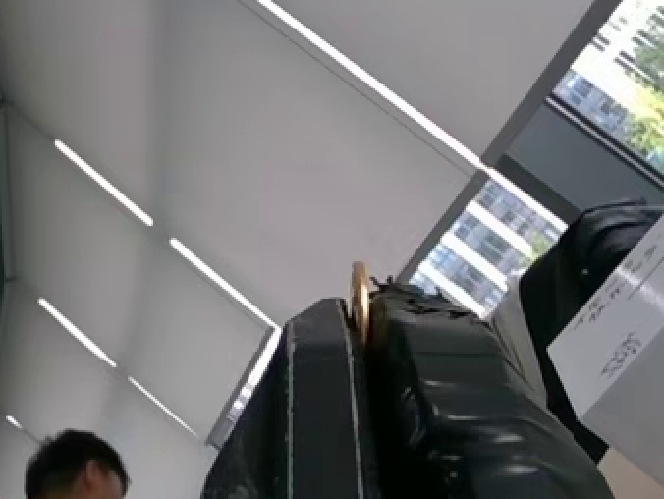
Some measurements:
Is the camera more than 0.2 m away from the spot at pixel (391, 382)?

no

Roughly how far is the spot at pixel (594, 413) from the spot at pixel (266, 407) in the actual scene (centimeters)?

21.4 cm

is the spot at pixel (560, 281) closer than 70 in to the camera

yes

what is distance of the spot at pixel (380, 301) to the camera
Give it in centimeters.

8.4 cm

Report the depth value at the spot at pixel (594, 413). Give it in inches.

10.2 in

